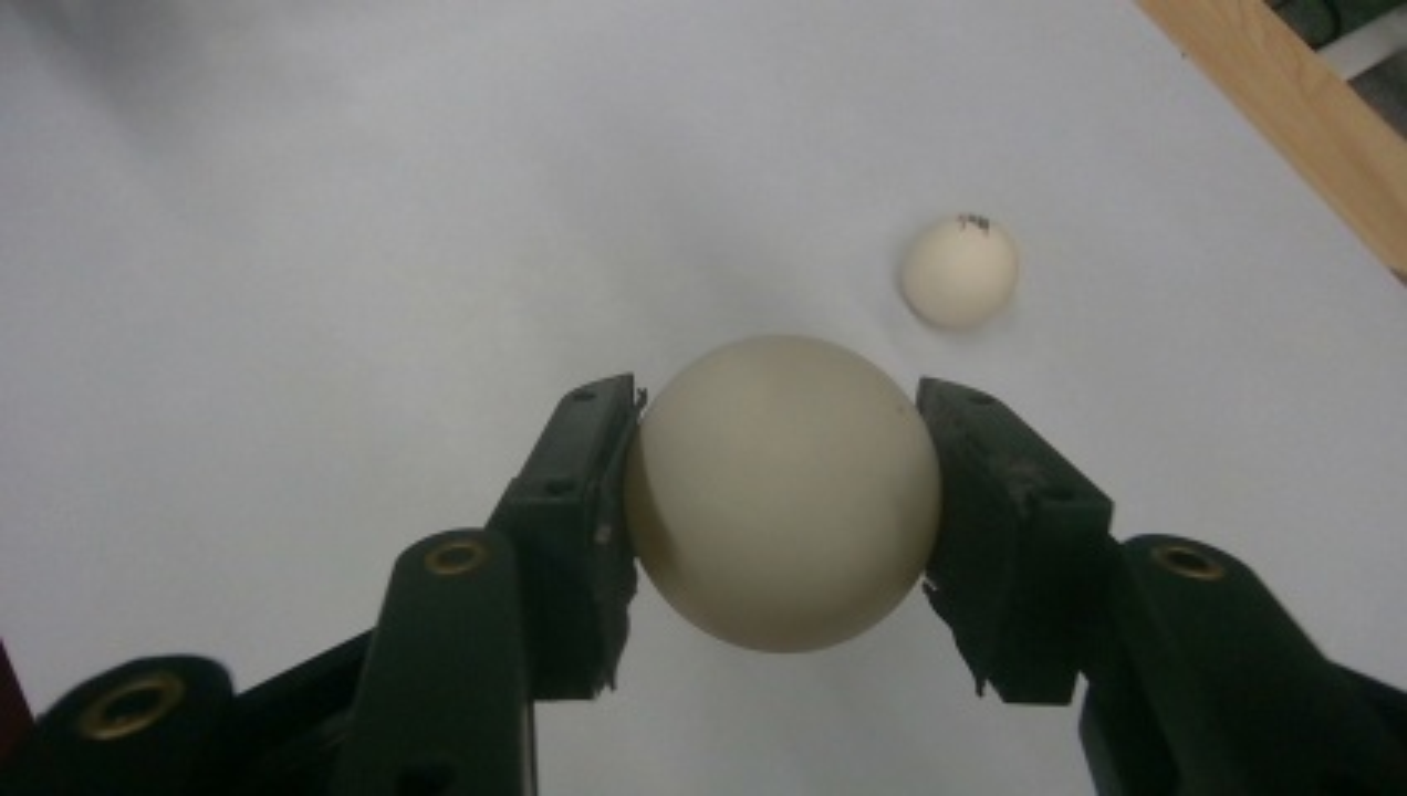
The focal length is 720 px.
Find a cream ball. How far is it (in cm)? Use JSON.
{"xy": [781, 492], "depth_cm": 8.2}
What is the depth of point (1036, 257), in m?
0.294
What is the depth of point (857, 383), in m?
0.090
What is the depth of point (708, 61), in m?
0.304
